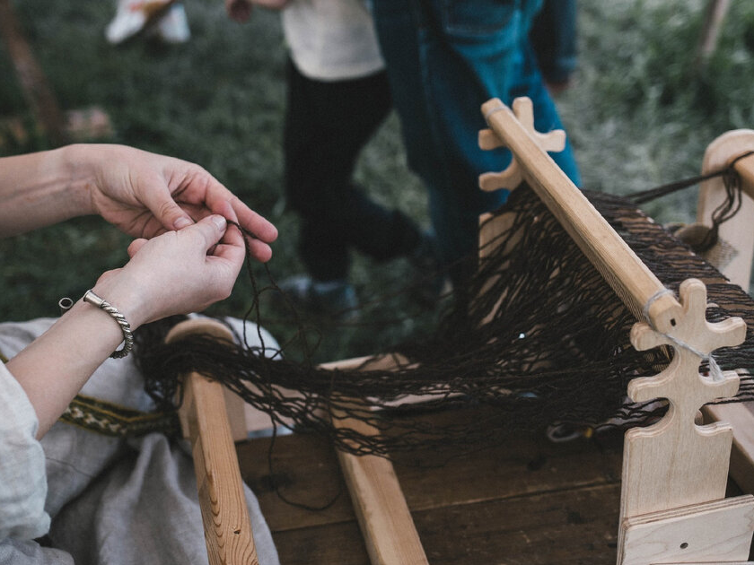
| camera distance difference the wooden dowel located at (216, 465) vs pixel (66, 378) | 14.7 centimetres |
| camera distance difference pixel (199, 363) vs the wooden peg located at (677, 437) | 24.4 centimetres |
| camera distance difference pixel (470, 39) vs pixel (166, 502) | 24.3 centimetres |
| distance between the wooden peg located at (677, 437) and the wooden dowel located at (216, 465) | 41.7 centimetres |
